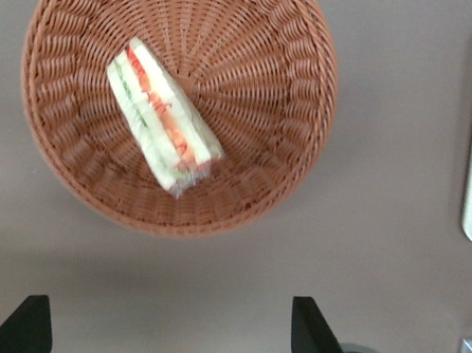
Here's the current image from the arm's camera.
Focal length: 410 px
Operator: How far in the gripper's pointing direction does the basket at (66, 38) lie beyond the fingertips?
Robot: 0.254 m
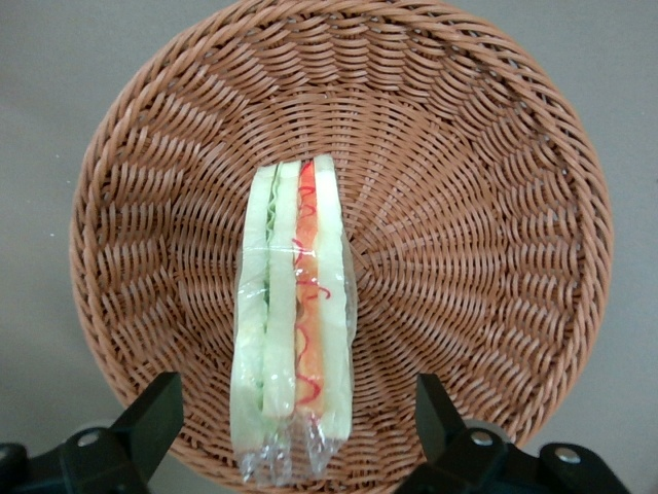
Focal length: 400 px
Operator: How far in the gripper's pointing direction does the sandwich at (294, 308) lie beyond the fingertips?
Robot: 0.017 m
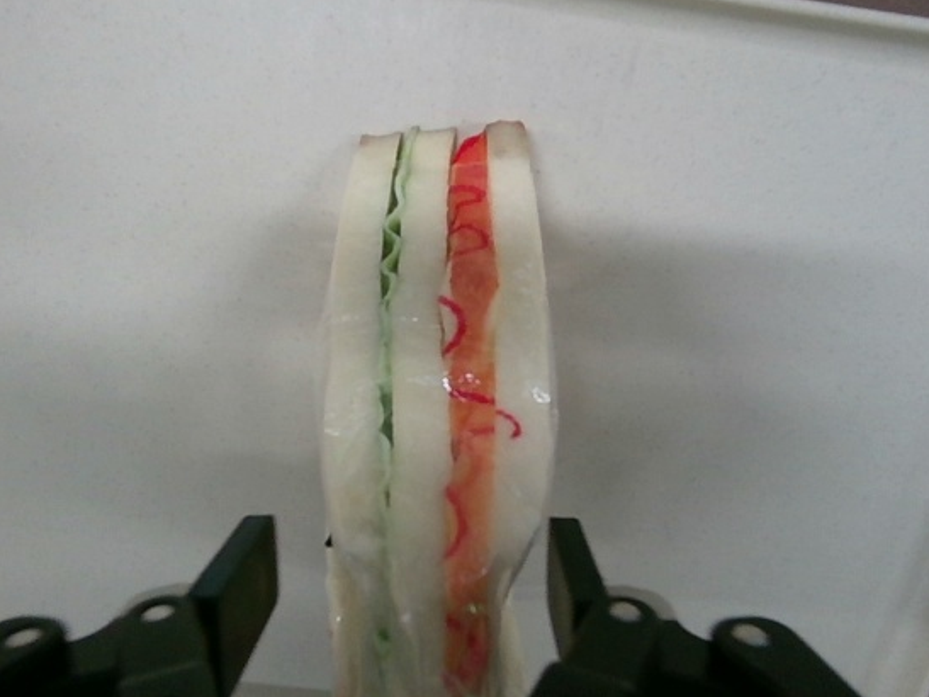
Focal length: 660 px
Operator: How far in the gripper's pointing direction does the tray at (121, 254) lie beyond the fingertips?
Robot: 0.043 m
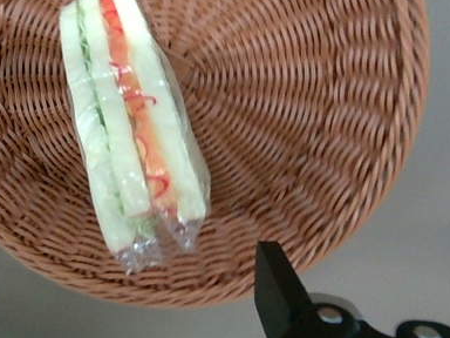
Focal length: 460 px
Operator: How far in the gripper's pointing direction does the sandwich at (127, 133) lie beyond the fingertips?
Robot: 0.059 m
